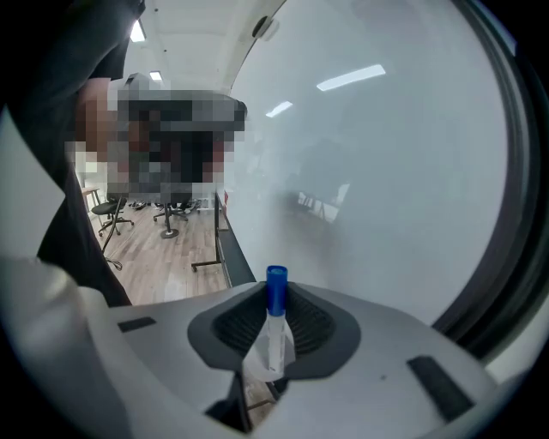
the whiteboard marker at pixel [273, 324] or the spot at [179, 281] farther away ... The spot at [179, 281].
